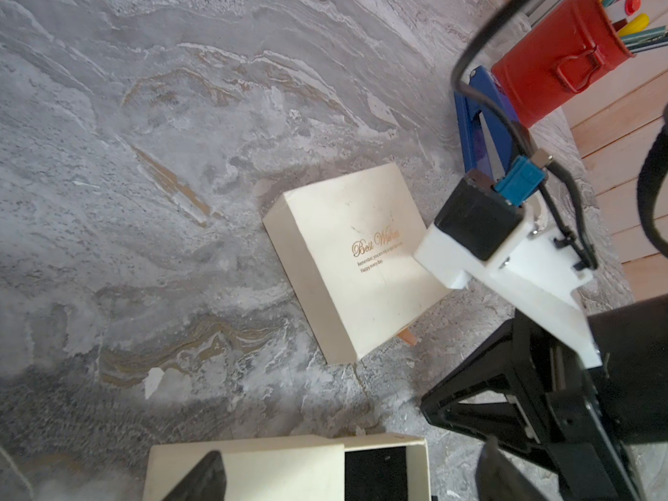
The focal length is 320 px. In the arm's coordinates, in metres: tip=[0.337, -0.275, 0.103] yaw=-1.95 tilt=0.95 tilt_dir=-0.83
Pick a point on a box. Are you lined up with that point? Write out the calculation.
Box: at (288, 485)
Going straight down, the gripper lands at: (285, 442)
Error right in the image ~ 0.002 m
Error up in the image ~ -0.015 m
Image right, in the arm's axes = (cos(yaw), sin(yaw)) = (cos(-1.95), sin(-1.95)) = (-0.370, -0.929)
Image up, in the arm's axes = (-sin(yaw), cos(yaw)) = (0.929, -0.370)
Move = error right * image right + error up * image up = 0.002 * (-0.370, -0.929) + (-0.015) * (0.929, -0.370) = (-0.015, 0.004) m
New position = tip + move = (0.337, -0.275) + (-0.015, 0.004) = (0.322, -0.271) m
Distance to move = sqrt((-0.015)**2 + 0.004**2) = 0.016 m
Lined up (within 0.02 m)? 0.016 < 0.02, so yes
